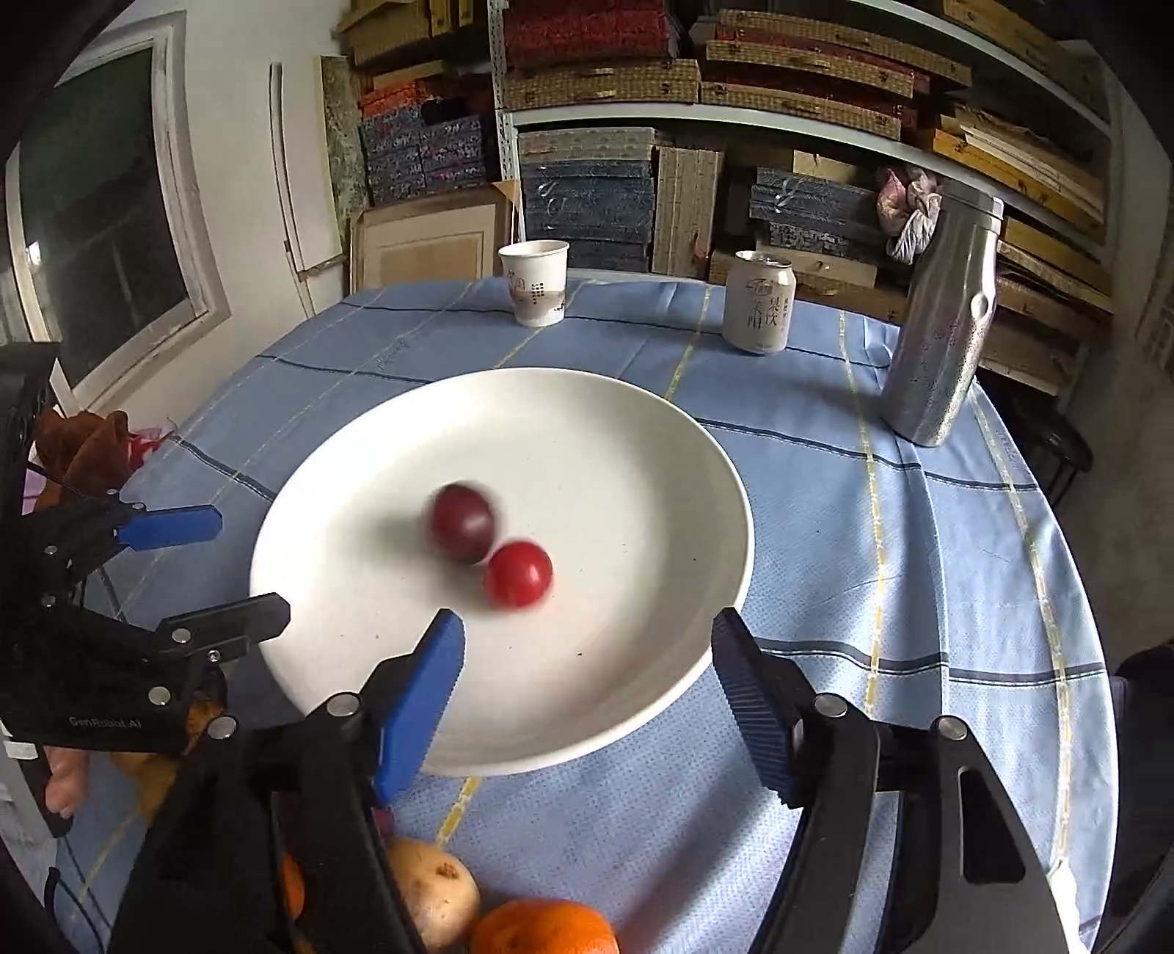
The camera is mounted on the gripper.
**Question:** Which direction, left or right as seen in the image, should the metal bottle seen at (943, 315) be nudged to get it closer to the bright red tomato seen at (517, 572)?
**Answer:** Left.

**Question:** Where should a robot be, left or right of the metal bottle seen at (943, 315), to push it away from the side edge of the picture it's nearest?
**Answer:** Right.

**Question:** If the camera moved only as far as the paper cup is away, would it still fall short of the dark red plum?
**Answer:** No.

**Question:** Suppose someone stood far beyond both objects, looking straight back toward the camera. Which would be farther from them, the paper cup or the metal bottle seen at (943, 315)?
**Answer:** The metal bottle.

